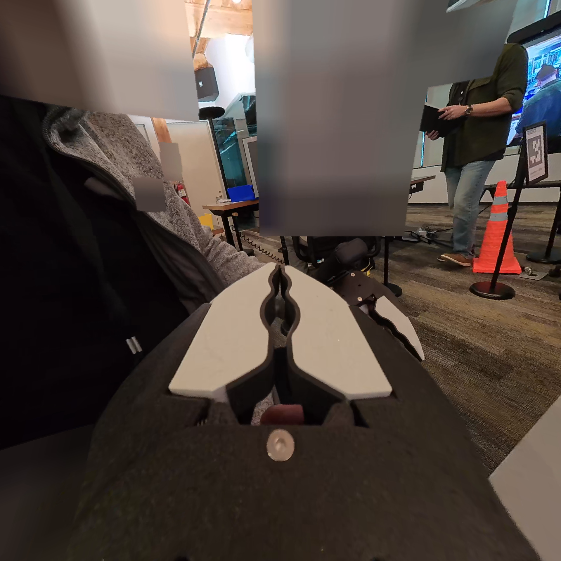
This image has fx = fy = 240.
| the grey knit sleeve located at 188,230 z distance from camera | 32.9 cm. |
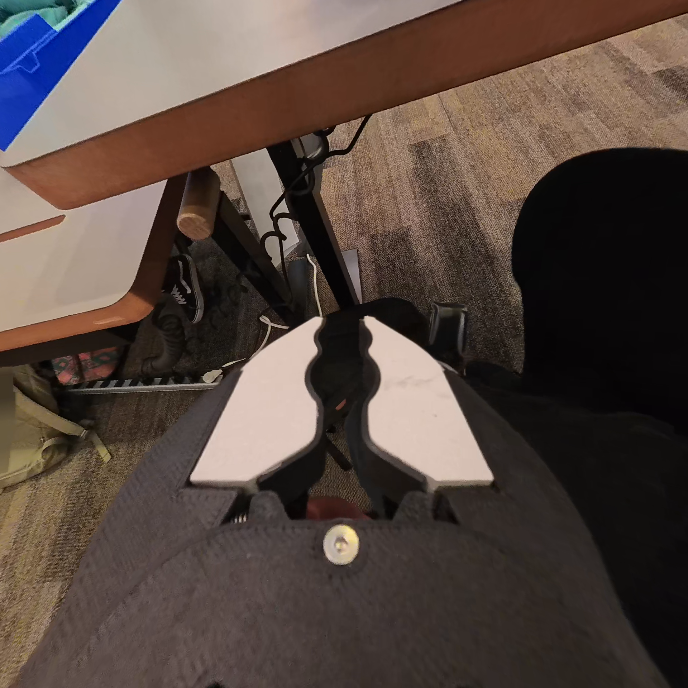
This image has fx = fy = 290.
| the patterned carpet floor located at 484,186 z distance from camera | 112.8 cm. |
